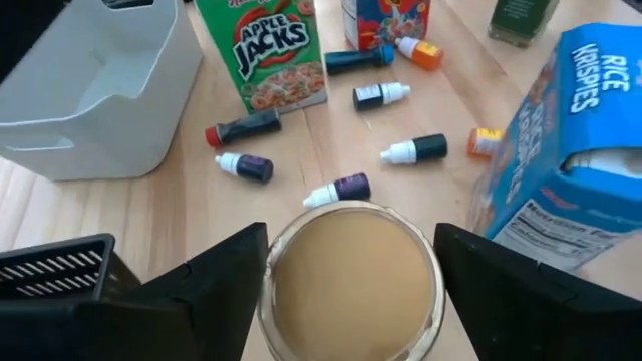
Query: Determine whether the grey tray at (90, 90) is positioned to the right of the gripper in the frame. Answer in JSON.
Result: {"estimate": false}
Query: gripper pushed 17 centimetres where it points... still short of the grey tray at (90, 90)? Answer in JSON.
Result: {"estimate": true}
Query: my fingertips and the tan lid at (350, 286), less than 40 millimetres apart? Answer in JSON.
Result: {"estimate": true}
